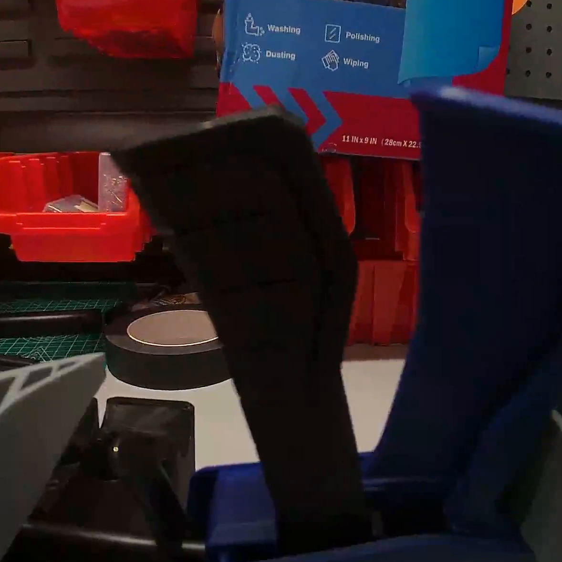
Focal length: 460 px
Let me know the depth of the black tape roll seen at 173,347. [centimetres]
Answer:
31.4 cm
